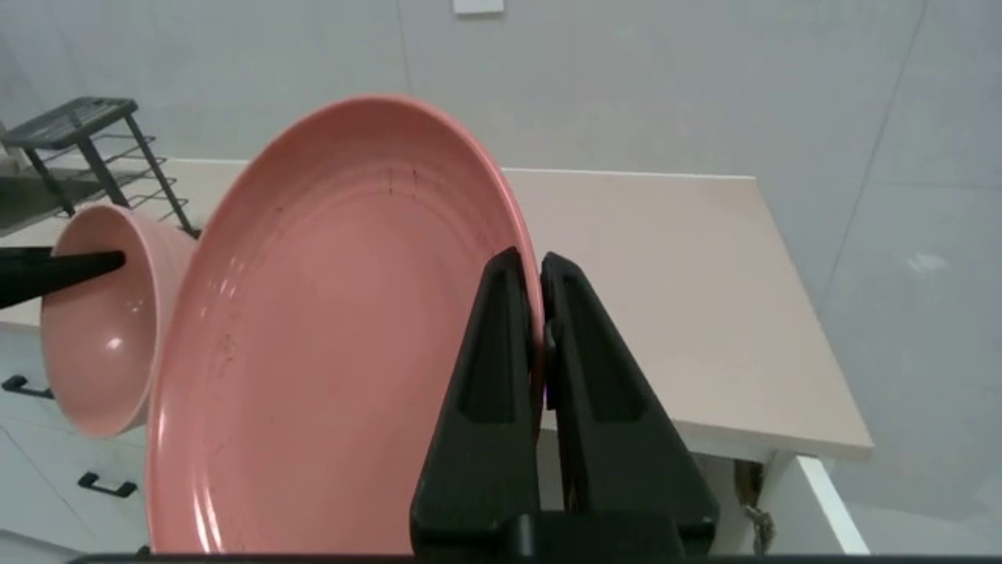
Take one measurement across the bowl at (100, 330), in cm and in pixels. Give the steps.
Actual size ~ 14.7 cm
Edges: (74, 423), (134, 212)
Size in the image = sqrt((134 - 74)**2 + (423 - 212)**2) = 219 px
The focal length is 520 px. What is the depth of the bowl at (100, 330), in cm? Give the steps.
Depth = focal length * actual size / size in the image = 520 * 14.7 / 219 = 34.9 cm
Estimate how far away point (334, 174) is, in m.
0.17
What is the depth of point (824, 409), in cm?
43.7
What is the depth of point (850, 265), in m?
0.93
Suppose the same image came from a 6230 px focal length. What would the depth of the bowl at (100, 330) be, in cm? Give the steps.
Depth = focal length * actual size / size in the image = 6230 * 14.7 / 219 = 418.2 cm
